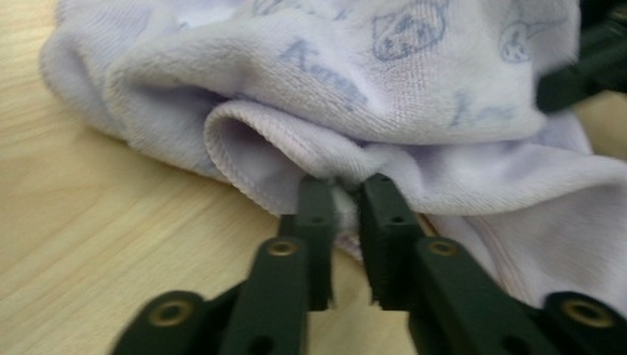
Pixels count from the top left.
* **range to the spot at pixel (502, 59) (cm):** 11.2
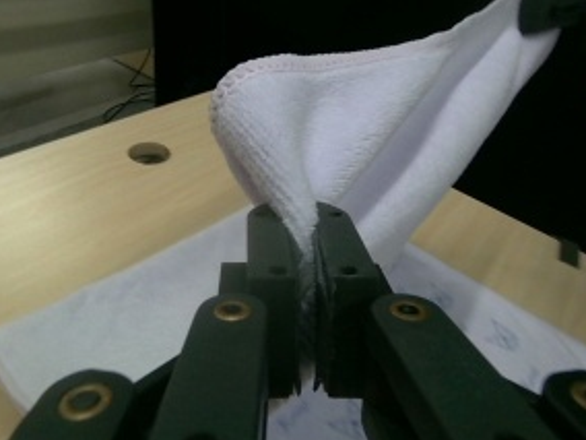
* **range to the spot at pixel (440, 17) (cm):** 101.9
